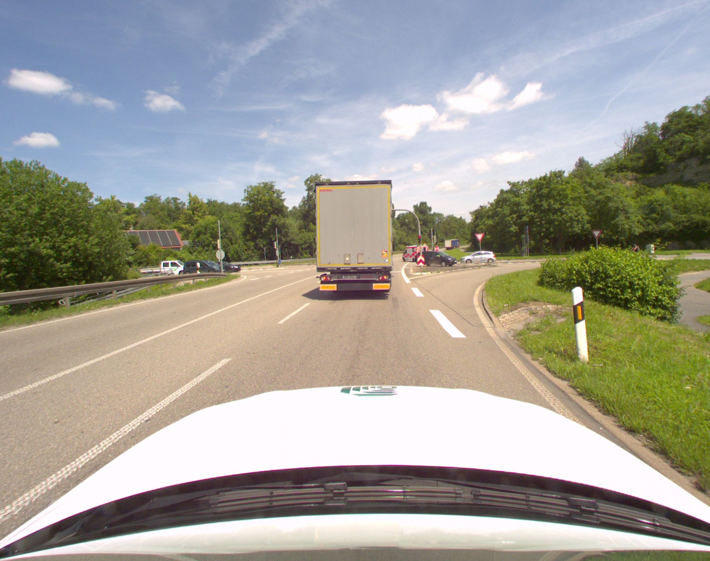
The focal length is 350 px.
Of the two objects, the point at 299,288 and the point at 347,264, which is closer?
the point at 347,264

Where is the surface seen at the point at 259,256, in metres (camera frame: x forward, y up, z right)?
(61.10, 4.32, -16.52)

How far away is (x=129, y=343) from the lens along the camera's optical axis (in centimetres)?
647

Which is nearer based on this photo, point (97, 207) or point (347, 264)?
point (347, 264)

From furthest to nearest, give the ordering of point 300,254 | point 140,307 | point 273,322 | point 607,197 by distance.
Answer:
point 300,254 → point 607,197 → point 140,307 → point 273,322

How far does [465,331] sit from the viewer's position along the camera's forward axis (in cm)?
675

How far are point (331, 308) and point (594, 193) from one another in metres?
55.0

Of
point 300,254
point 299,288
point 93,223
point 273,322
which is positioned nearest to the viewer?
point 273,322

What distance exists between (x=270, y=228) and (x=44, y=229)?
42.2m

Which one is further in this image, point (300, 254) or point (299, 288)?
point (300, 254)

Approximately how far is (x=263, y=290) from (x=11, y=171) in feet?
47.5

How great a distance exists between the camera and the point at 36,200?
18.0 metres

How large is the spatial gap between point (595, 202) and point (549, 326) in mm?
55559

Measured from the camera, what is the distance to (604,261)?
9.30 m

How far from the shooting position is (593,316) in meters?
7.02

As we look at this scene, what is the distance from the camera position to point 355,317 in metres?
8.53

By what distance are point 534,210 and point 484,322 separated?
53.1m

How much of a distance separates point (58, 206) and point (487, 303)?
78.6 ft

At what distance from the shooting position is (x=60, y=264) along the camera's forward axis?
1887 centimetres

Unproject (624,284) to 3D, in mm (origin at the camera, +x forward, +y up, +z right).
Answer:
(8719, -89, 6933)

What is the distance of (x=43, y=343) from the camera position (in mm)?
6613

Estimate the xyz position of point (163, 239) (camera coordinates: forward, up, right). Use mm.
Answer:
(70645, 8298, -38474)

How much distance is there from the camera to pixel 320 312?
933 cm
